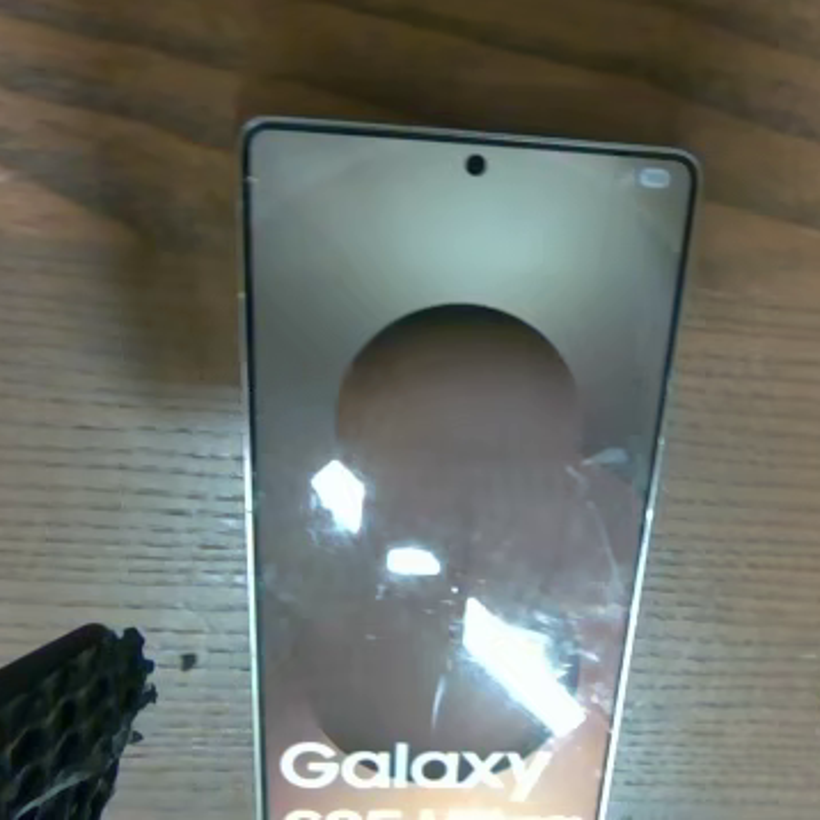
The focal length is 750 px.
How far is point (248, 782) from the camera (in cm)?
17.0
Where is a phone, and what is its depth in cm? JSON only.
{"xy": [468, 257], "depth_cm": 13.4}
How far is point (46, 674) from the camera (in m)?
0.079
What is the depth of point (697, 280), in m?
0.146
